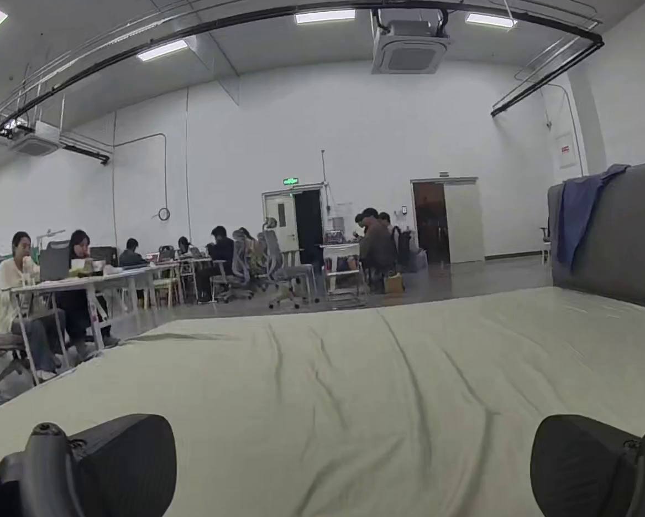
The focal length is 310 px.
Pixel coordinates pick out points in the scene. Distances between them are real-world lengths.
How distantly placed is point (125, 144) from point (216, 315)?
6.69 meters

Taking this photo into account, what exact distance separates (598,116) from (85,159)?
1406.0 centimetres

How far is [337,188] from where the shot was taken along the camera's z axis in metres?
7.18

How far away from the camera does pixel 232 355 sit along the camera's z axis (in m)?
0.92

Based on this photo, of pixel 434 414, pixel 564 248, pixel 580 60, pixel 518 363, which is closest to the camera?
pixel 434 414

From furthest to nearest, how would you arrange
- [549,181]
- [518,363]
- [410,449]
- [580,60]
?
[549,181] → [580,60] → [518,363] → [410,449]

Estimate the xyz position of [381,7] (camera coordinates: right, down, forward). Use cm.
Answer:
(66.4, -314.2, 308.1)

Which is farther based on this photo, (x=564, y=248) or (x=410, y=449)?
(x=564, y=248)

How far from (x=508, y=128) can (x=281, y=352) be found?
8381 millimetres

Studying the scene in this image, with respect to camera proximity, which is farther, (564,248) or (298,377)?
(564,248)

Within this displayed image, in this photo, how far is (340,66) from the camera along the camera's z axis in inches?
274.14

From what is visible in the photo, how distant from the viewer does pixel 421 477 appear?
0.34m

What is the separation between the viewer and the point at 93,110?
6982mm

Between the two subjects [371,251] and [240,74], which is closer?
[371,251]

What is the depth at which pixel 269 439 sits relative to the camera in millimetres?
472

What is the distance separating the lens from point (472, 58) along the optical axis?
6.44 meters

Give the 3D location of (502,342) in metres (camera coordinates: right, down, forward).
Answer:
(0.490, 0.232, 0.751)

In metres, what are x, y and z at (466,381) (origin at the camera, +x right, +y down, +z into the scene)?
(0.302, 0.263, 0.591)

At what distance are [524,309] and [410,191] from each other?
21.101ft

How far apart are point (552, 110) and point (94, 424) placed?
960.0 centimetres

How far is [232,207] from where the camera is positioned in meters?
7.37

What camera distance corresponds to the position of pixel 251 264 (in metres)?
5.34

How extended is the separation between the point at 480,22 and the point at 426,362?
284.28 inches
